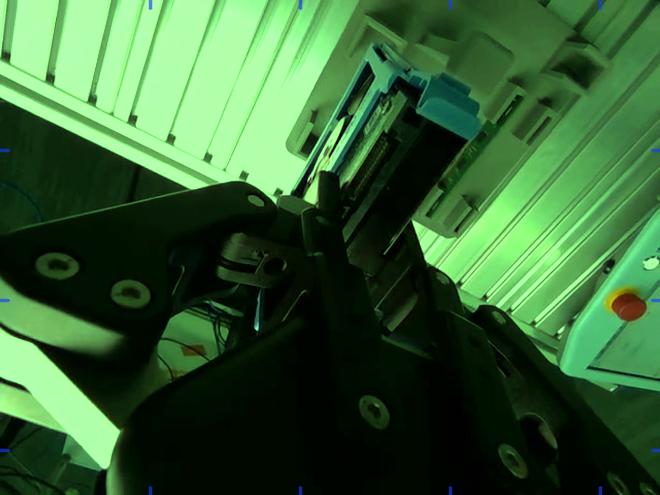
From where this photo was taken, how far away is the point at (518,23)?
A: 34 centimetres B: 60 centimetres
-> A
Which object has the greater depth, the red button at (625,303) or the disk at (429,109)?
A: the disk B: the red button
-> B
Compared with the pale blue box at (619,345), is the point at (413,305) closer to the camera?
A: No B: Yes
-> B
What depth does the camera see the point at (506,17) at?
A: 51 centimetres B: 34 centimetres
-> B
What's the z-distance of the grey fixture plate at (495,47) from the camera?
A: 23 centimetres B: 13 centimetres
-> A
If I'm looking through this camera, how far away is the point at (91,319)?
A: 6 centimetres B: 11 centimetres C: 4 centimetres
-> A
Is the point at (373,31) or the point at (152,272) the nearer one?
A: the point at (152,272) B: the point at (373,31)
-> A
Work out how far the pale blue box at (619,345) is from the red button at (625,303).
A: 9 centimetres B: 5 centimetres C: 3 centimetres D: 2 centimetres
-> A
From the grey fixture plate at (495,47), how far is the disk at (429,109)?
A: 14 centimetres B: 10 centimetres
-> A
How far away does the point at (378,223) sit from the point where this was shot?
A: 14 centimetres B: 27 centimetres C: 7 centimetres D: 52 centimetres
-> A
